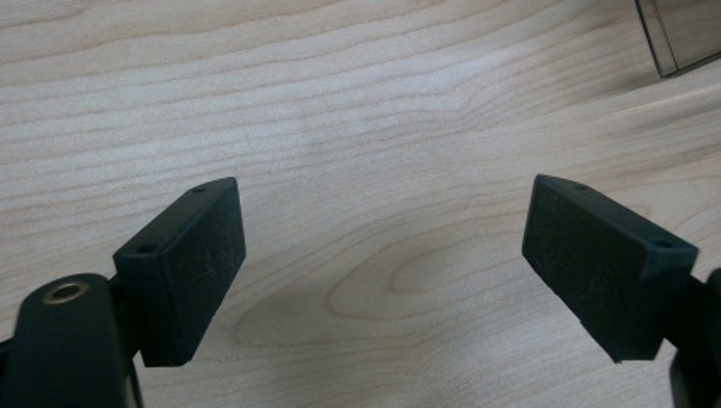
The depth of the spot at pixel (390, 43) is 14.7 cm.
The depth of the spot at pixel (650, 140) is 14.7 cm.
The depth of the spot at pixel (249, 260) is 12.0 cm.
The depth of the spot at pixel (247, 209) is 12.4 cm.
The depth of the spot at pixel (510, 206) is 13.4 cm.
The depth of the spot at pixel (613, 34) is 15.9 cm.
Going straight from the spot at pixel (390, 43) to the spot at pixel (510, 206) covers 7.9 cm.
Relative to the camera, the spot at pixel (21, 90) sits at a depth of 12.7 cm.
